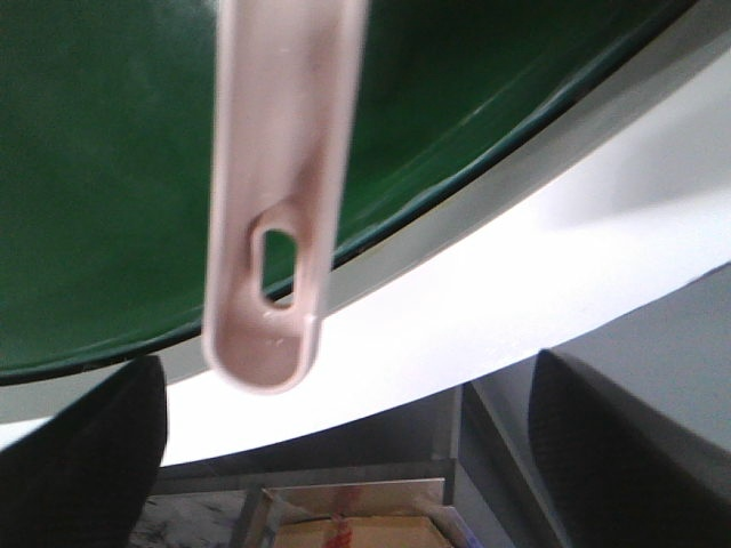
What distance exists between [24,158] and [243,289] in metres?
0.160

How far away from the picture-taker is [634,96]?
156mm

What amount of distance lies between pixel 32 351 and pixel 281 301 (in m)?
0.216

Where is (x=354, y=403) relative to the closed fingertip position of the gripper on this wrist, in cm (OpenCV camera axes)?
(0.1, 3.8, 12.6)

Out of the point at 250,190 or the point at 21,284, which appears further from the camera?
the point at 21,284

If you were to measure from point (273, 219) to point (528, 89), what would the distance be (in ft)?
0.325

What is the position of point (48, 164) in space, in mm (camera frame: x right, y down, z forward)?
(-137, -38, 256)

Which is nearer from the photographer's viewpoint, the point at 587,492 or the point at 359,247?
the point at 587,492

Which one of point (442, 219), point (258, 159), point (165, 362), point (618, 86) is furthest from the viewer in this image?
point (165, 362)

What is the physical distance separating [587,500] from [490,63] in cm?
13.7

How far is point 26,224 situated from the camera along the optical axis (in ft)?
0.934

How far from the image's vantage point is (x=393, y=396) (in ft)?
0.780

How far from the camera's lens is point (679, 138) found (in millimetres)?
150

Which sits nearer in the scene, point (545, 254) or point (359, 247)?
point (545, 254)

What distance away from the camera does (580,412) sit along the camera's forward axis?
0.099 m

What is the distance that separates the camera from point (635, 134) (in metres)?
0.152

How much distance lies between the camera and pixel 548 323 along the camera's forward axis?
0.197 meters

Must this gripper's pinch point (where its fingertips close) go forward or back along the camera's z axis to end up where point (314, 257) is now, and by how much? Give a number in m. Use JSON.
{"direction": "forward", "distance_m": 0.030}

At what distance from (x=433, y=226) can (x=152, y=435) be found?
123 millimetres

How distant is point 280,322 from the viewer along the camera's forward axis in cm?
16.8

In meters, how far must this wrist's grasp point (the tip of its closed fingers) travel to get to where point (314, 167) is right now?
0.057

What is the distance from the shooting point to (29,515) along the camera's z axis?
0.227 feet

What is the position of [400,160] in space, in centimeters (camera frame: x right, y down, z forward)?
(1.9, -3.4, 21.7)

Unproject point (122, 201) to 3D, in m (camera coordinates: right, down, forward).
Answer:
(-0.105, -0.022, 0.260)

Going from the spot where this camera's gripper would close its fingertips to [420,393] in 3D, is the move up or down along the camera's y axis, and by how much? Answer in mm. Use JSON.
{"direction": "down", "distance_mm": 29}

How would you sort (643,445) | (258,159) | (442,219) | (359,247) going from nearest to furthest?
(643,445), (258,159), (442,219), (359,247)

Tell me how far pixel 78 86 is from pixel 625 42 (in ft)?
0.652
